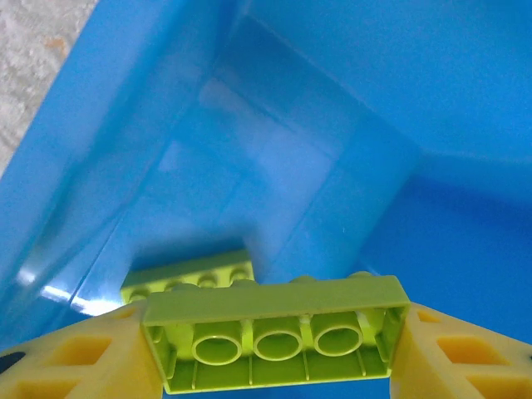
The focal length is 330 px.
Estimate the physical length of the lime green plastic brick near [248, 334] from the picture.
Probably 0.06 m.
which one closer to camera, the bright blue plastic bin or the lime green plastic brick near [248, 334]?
Pretty sure it's the lime green plastic brick.
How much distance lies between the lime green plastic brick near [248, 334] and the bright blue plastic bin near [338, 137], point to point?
Just about 0.13 m.
